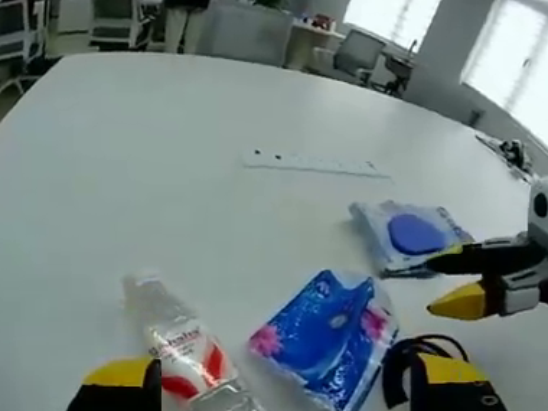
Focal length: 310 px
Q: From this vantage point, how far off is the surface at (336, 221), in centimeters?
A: 40.1
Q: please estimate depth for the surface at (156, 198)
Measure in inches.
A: 13.5
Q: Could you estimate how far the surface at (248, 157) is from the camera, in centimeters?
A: 46.0
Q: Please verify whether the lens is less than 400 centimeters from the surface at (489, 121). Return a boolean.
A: true
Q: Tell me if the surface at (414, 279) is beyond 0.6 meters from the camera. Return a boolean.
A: false
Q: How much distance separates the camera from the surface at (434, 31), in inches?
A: 97.5
